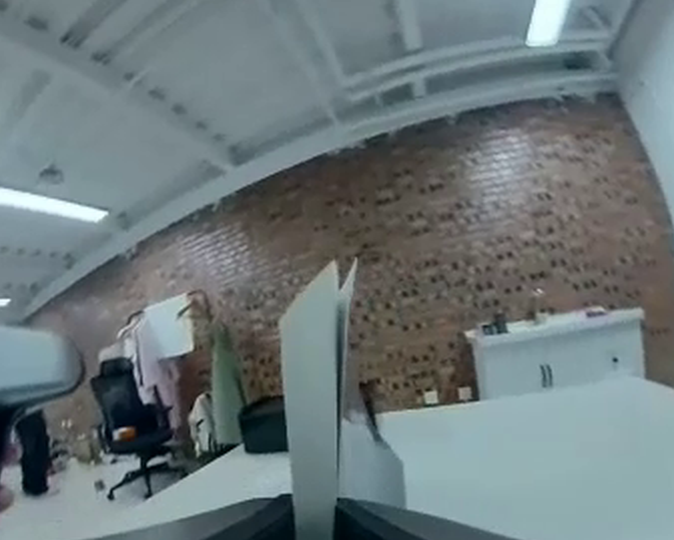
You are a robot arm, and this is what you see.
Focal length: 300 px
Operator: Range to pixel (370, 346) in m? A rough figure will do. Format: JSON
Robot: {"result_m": 2.2}
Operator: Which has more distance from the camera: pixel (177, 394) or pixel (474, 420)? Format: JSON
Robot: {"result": "pixel (177, 394)"}
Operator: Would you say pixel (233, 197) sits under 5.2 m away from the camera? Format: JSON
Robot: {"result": true}
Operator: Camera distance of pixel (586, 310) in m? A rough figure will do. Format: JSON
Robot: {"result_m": 1.8}
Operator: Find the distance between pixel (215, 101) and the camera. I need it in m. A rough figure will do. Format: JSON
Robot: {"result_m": 2.2}
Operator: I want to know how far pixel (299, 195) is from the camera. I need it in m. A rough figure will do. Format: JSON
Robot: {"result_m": 2.6}
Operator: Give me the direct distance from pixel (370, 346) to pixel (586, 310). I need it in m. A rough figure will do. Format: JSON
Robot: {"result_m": 1.6}
